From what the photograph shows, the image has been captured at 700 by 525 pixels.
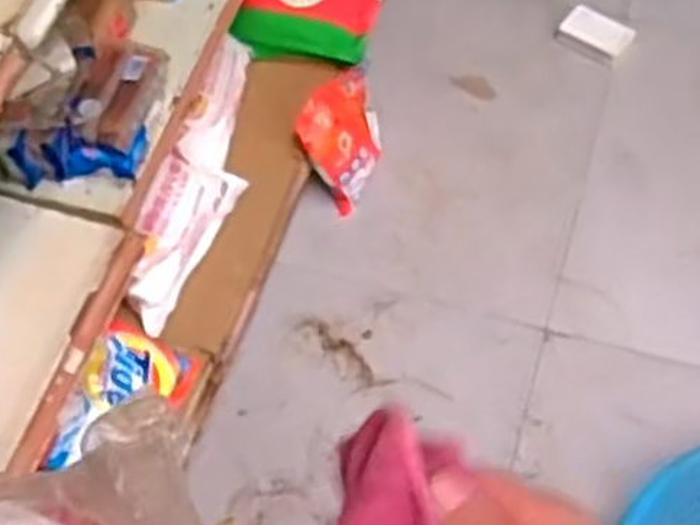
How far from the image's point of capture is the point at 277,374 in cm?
146.2

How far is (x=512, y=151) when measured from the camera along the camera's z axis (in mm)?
1603

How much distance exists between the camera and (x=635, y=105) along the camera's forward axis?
1587 millimetres

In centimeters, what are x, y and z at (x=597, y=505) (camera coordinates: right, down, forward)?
(28.4, 27.7, 124.3)

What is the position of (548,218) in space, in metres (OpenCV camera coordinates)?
(0.284, -0.064, 1.533)

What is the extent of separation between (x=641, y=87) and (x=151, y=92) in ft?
2.644

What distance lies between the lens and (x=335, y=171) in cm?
148.7

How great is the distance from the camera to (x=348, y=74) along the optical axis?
60.72 inches

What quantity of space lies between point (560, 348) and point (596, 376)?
0.059 metres

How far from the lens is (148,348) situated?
1.296 meters

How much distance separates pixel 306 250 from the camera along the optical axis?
60.83 inches

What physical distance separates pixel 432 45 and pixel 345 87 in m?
0.200

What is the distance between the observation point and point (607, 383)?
1415 millimetres

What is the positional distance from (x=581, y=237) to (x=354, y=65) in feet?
1.332

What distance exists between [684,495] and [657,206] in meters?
0.403

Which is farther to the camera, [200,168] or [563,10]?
[563,10]

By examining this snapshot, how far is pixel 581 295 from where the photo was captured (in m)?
1.452

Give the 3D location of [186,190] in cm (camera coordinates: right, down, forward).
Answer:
(-21.5, -9.5, 140.7)

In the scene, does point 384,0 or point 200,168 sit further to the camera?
point 384,0

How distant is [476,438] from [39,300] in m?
0.602

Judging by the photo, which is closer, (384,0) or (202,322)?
(202,322)
